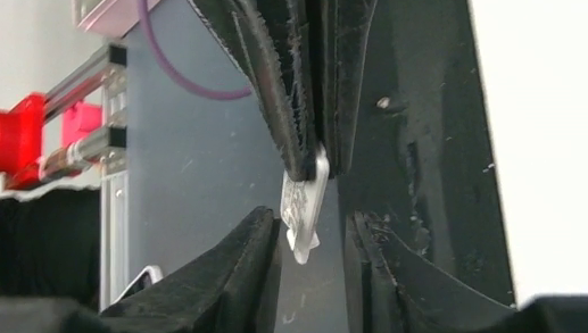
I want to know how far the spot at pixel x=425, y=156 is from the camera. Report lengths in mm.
I'd say 345 mm.
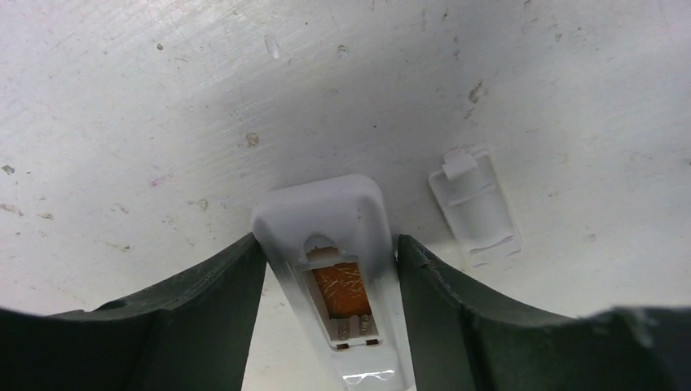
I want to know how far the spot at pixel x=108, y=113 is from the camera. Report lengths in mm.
I'd say 119 mm.
